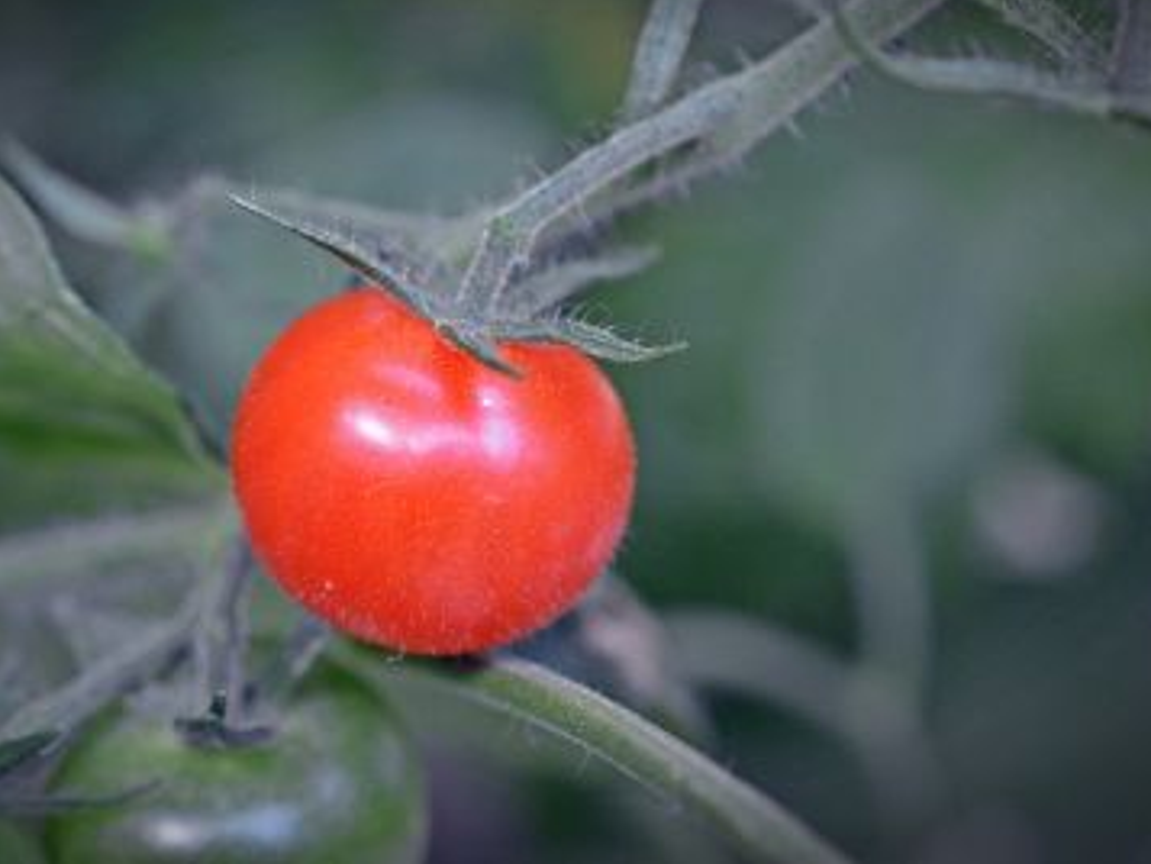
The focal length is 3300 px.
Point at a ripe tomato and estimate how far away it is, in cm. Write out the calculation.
Position in the image: (427, 478)
Edges: (236, 420), (620, 533)
Span in pixels = sqrt((620 - 236)**2 + (533 - 420)**2) = 400 px
True span ~ 2.5 cm
Depth = focal length * true span / span in pixels = 3300 * 2.5 / 400 = 20.6 cm
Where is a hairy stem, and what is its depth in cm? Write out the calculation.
Position in the image: (630, 749)
Edges: (346, 646), (843, 859)
Span in pixels = sqrt((843 - 346)**2 + (859 - 646)**2) = 541 px
True span ~ 3.5 cm
Depth = focal length * true span / span in pixels = 3300 * 3.5 / 541 = 21.3 cm
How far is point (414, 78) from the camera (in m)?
0.34
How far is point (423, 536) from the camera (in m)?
0.20
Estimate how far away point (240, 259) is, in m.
0.29
